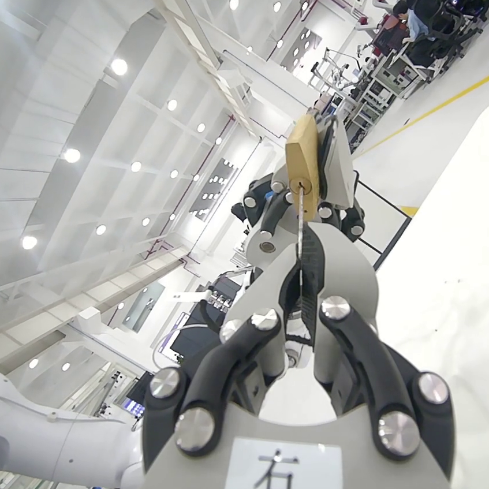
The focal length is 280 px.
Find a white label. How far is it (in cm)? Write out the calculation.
Position in the image: (269, 475)
Opposite edges: (228, 472), (342, 482)
Size in the image = sqrt((342 - 228)^2 + (482 - 472)^2) = 114 px
Physical size: about 2.3 cm
Depth = focal length * physical size / size in the image = 280 * 2.3 / 114 = 5.6 cm
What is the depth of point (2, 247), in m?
3.206
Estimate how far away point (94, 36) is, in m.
2.767
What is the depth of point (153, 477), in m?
0.053
